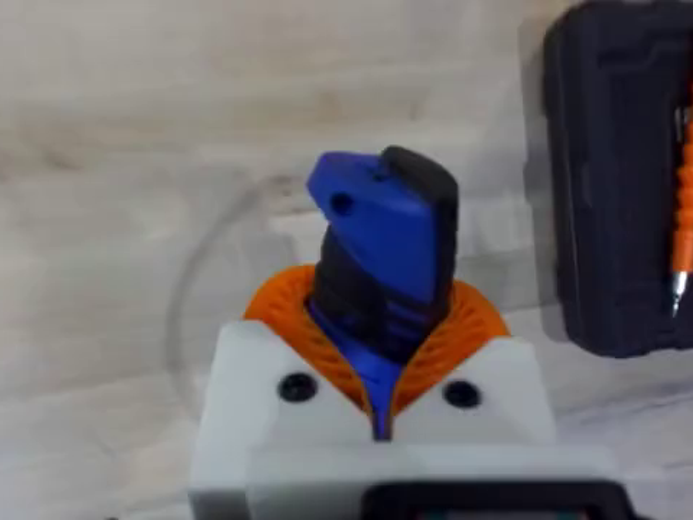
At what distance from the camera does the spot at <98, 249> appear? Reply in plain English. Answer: The camera sees the spot at <98, 249> at a depth of 35.2 centimeters.
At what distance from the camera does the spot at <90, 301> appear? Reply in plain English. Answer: The camera sees the spot at <90, 301> at a depth of 35.2 centimeters.
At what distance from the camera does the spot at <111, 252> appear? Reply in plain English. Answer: The camera sees the spot at <111, 252> at a depth of 35.3 centimeters.
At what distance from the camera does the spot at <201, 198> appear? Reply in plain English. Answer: The camera sees the spot at <201, 198> at a depth of 35.9 centimeters.
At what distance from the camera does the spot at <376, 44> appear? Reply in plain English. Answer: The camera sees the spot at <376, 44> at a depth of 36.9 centimeters.
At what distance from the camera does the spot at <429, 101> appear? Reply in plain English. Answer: The camera sees the spot at <429, 101> at a depth of 37.7 centimeters.
